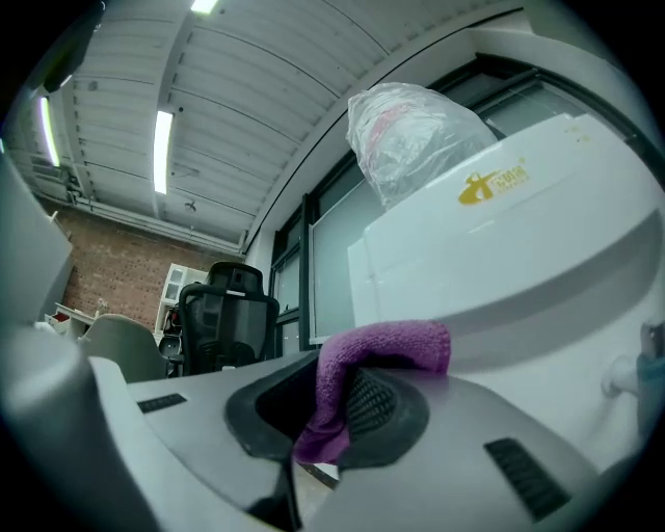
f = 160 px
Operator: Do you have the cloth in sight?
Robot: yes
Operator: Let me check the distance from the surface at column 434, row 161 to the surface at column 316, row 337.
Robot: roughly 1.307 meters
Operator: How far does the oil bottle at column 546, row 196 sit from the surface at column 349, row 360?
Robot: I can't see the oil bottle here.
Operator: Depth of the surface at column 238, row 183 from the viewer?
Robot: roughly 1.939 meters
